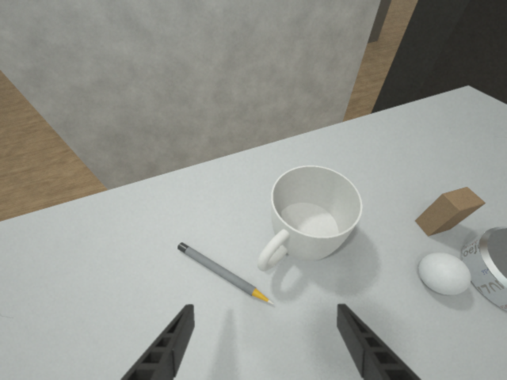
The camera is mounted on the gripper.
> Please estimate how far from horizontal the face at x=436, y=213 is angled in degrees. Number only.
90
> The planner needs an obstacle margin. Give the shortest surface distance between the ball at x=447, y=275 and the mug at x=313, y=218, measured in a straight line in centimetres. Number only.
7.7
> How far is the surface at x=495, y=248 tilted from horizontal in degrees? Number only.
0
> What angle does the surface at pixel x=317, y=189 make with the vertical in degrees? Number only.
4
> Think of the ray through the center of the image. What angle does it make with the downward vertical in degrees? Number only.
38
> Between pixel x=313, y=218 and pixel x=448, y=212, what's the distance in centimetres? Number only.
13.9
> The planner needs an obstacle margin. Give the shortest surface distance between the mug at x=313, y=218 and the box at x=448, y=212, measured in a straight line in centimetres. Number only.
9.5
